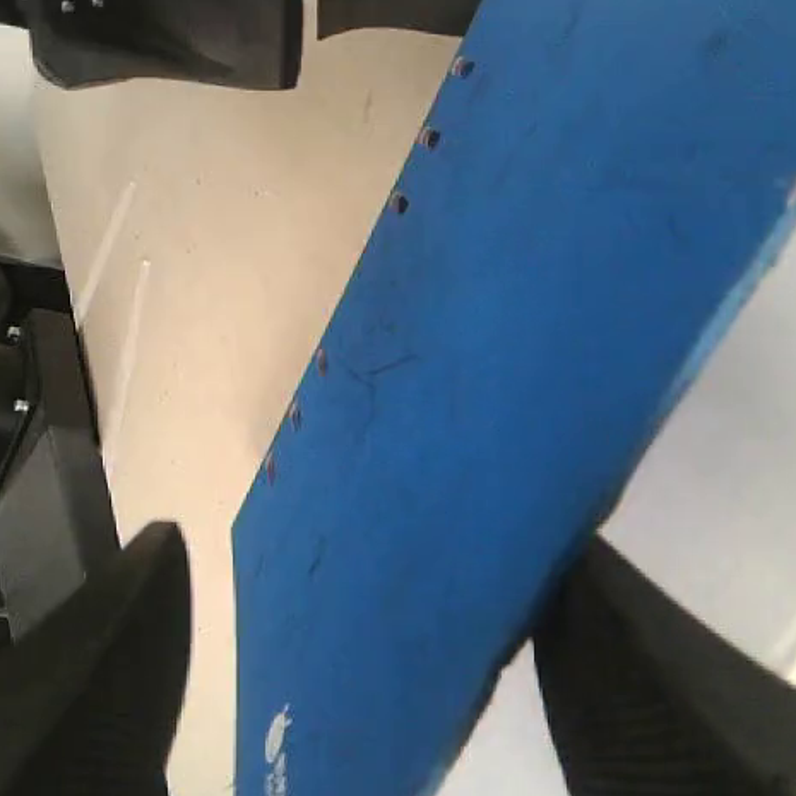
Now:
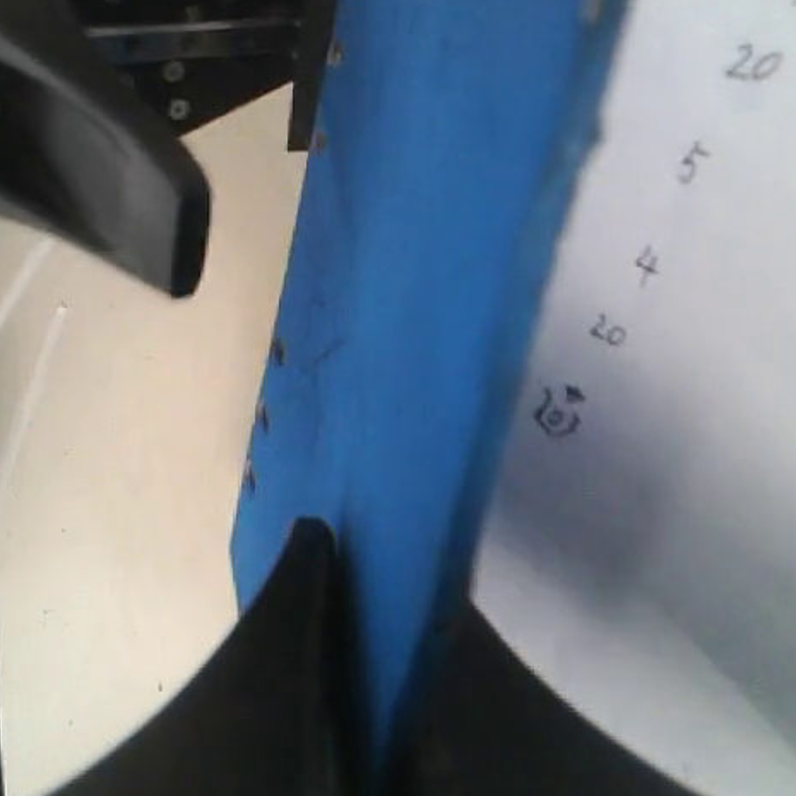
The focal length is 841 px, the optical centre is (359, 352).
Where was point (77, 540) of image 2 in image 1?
[187, 471]
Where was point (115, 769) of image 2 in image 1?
on the gripper
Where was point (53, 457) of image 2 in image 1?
[156, 400]
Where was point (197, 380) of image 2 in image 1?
[274, 307]
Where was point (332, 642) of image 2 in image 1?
on the gripper
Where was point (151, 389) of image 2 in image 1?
[234, 323]
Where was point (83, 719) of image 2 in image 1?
[211, 629]
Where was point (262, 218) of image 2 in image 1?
[315, 140]
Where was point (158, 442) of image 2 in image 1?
[245, 371]
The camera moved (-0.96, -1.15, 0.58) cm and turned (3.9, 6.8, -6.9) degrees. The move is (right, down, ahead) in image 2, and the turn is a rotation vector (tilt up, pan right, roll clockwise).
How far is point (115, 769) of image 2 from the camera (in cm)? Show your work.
In image 1: it moves with the camera, so can't triangulate
Depth by eye ≈ 6.3 cm
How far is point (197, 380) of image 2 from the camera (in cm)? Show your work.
In image 1: (274, 307)
Lens distortion: small
Without the rotation = (274, 307) rotated by (-3.9, -6.8, 6.9) degrees = (175, 348)
Disparity in y = 348 - 380 = -32 px
Pixels from centre = 348 - 352 = -4 px
Depth = (focal length × move down - pixels from centre × move ahead) / disparity = (841 × (-1.15) - (-4) × 0.58) / (-32) = (-967.15 - (-2.32)) / (-32) = -964.83 / (-32) = 30.2 cm
